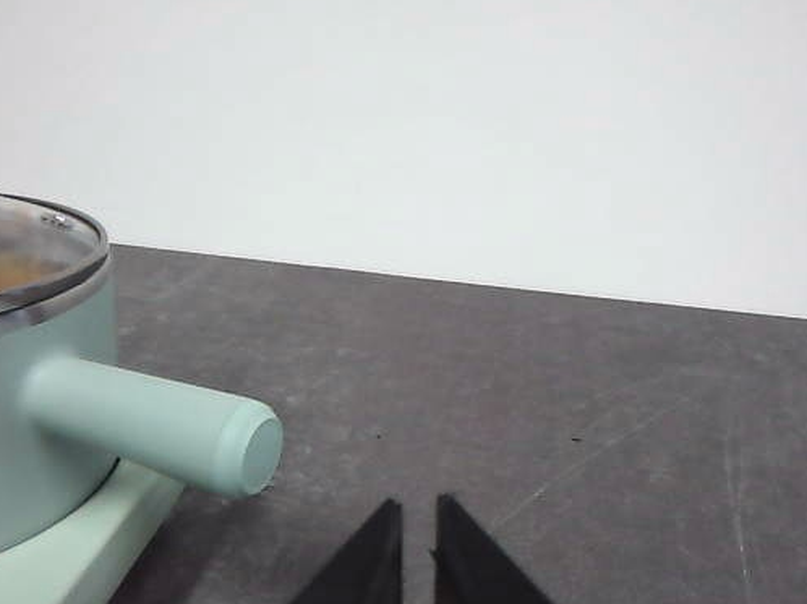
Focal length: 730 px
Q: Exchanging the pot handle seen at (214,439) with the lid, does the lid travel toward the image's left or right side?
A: Right.
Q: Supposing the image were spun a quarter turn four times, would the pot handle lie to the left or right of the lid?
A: Right.
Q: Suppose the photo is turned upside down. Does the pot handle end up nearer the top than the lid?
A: Yes.
